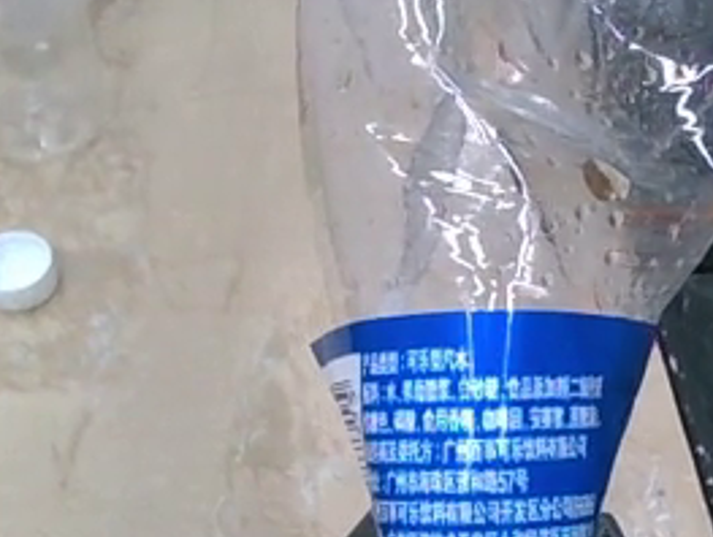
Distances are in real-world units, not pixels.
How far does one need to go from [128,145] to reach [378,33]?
41.7cm

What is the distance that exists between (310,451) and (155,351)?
3.08 inches

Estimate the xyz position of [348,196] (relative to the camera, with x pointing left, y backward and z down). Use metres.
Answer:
(0.000, -0.112, -0.007)

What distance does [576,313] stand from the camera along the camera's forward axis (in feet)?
0.339

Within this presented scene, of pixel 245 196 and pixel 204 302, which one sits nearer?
pixel 204 302

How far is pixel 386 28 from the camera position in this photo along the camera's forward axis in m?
0.113

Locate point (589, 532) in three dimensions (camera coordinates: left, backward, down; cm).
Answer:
(-2.4, -10.5, 2.7)

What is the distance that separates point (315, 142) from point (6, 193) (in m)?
0.406

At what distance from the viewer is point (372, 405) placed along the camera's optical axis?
0.349ft

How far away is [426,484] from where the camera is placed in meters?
0.101

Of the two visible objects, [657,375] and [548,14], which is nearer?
[548,14]

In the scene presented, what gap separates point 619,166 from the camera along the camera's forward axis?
0.110m

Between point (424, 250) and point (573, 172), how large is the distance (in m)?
0.018

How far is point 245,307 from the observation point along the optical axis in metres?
0.453

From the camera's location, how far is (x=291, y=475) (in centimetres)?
40.0

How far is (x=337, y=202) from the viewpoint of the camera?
0.371 feet

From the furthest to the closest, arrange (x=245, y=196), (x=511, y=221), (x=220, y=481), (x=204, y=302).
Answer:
(x=245, y=196)
(x=204, y=302)
(x=220, y=481)
(x=511, y=221)

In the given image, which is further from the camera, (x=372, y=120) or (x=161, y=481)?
(x=161, y=481)

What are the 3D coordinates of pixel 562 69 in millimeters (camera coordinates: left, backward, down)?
(-22, -110, -21)

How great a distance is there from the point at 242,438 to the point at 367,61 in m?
0.314

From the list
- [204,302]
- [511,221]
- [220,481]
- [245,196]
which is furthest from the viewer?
[245,196]

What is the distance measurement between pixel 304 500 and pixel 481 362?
0.304 metres

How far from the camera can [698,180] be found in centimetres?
11.7
